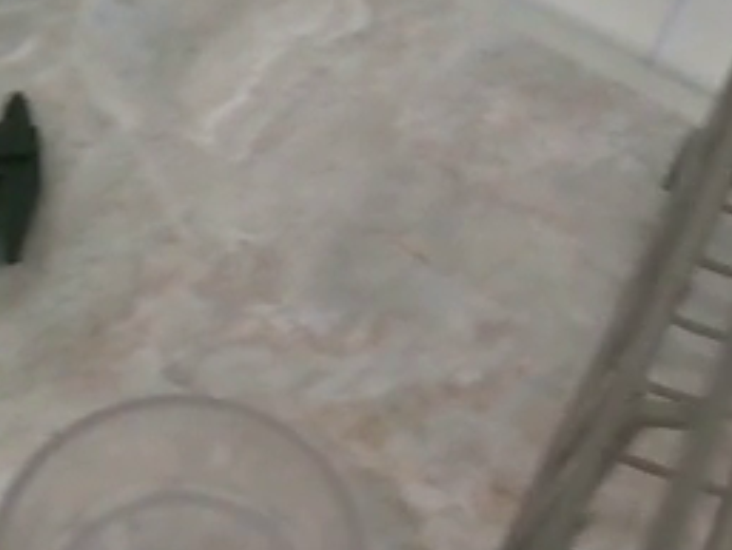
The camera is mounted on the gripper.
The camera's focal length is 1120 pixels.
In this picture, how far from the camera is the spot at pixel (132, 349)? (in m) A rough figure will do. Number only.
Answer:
0.38
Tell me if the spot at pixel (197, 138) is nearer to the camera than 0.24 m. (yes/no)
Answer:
no
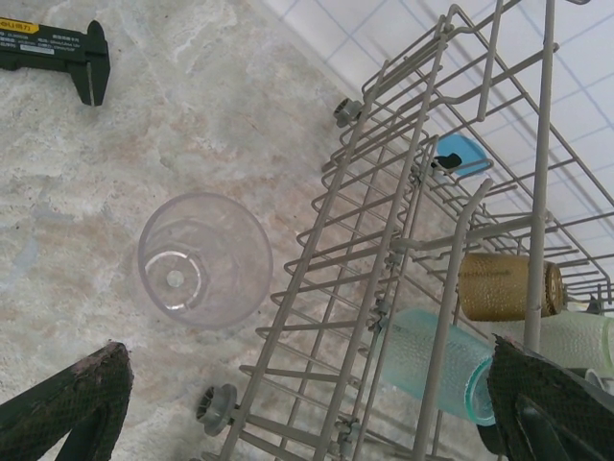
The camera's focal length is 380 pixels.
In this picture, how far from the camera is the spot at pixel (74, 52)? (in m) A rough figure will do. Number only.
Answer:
0.28
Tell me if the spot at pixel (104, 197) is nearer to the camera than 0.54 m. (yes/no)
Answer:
yes
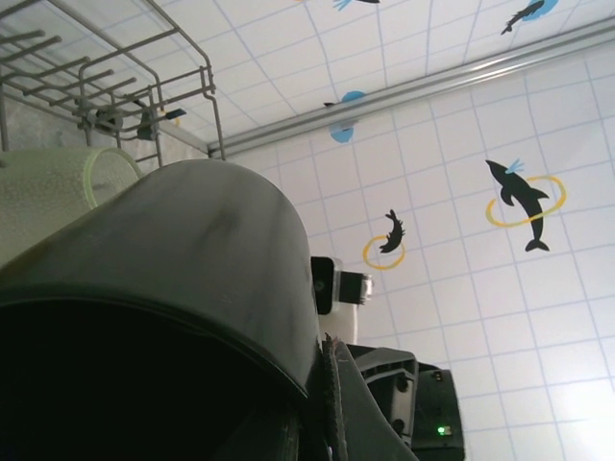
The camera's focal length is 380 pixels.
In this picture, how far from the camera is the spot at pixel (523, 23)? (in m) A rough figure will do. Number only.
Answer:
0.59
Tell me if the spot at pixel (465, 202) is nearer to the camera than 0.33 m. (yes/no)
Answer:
no
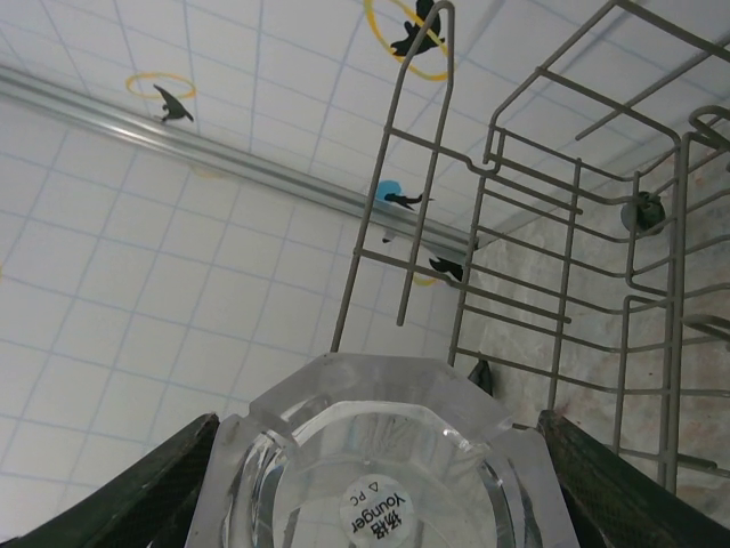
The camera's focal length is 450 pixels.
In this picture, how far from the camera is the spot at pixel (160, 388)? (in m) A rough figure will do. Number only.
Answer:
0.59
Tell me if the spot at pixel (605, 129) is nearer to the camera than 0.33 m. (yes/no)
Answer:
no
